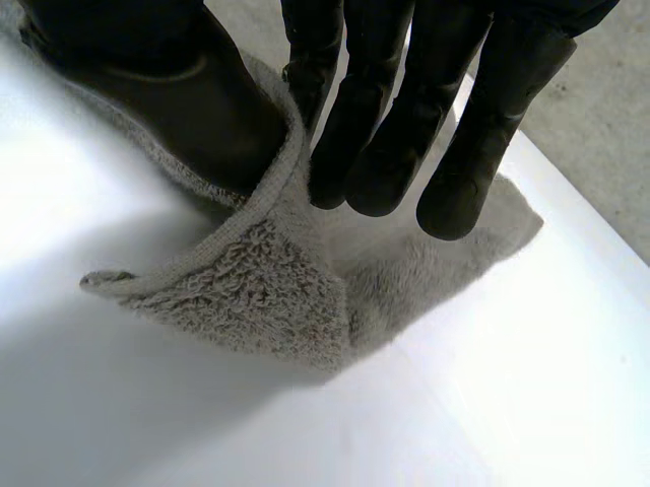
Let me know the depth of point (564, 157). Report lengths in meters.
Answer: That's 0.598 metres.
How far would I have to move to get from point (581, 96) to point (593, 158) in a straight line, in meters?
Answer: My estimate is 0.090 metres.
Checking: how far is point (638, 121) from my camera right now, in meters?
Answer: It's about 0.533 metres away.
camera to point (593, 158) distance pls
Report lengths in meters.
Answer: I'd estimate 0.575 metres.
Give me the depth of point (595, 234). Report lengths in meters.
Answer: 0.519 metres, roughly.
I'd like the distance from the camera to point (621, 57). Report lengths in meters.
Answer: About 0.526 metres.
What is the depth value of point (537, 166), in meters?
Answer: I'd estimate 0.572 metres.
